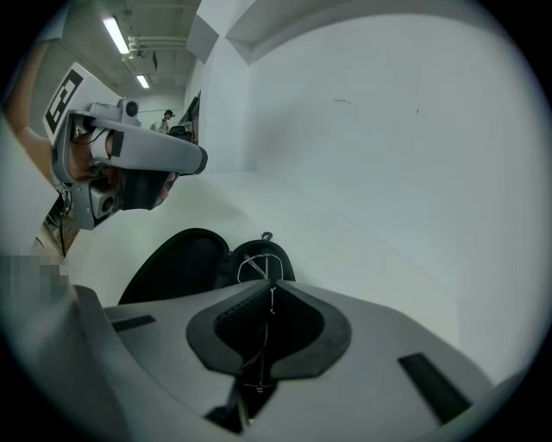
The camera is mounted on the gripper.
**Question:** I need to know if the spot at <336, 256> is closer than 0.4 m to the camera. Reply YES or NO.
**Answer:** YES.

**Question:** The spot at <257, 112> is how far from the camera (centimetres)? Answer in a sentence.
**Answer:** The spot at <257, 112> appears at a camera distance of 49.2 cm.

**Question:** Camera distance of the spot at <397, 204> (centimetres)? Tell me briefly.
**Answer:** The spot at <397, 204> sits 20.8 cm from the camera.

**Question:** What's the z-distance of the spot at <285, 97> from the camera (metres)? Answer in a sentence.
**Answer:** From where the picture was taken, the spot at <285, 97> is about 0.356 m away.

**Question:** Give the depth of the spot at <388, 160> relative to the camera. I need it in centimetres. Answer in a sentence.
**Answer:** The distance from the camera to the spot at <388, 160> is 20.1 cm.

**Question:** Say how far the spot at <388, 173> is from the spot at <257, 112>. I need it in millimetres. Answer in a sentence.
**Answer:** The actual distance between the spot at <388, 173> and the spot at <257, 112> is close to 573 mm.

